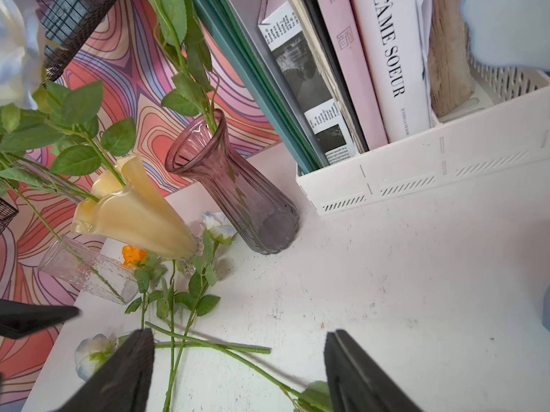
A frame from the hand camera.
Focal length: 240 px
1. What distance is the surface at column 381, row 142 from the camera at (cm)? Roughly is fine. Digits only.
31
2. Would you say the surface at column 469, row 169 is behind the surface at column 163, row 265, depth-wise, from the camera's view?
Nope
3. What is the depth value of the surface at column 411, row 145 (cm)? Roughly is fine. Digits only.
30
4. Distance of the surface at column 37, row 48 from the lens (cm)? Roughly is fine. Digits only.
13
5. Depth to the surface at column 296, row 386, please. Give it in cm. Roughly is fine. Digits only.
29
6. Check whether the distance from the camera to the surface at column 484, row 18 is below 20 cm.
Yep
